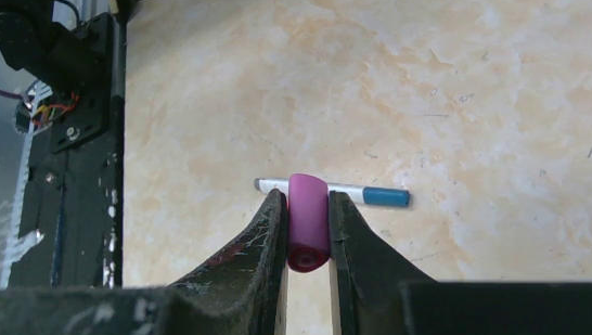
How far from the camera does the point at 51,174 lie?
49.8cm

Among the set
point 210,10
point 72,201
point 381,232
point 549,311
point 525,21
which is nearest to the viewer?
point 549,311

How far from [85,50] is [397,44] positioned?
352 millimetres

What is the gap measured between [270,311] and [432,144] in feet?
0.91

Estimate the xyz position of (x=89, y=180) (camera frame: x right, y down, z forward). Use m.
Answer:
(-0.201, 0.012, 0.473)

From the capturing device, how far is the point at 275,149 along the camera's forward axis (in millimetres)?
392

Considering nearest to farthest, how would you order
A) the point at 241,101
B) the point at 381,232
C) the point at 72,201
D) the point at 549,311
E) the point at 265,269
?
1. the point at 549,311
2. the point at 265,269
3. the point at 381,232
4. the point at 241,101
5. the point at 72,201

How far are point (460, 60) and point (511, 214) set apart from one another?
13.0 cm

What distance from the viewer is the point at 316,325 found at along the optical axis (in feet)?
1.02

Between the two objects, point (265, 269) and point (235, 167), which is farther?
point (235, 167)

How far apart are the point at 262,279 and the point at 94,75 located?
51.9cm

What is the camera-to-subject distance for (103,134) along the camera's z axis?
1.625 ft

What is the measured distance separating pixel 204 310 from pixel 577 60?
0.35 metres

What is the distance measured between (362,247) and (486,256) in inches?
8.48

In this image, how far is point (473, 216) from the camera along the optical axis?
29.7 cm

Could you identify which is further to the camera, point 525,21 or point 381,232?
point 525,21

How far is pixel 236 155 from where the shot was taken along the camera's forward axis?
408 mm

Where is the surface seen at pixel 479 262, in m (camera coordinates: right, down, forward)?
(0.112, 0.058, 0.283)

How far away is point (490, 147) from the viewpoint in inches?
12.22

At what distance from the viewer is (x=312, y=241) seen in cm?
12.8

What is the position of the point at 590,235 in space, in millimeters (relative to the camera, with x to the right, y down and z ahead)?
(170, 40, 261)

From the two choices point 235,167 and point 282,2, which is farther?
point 282,2

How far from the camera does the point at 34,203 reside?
488 mm
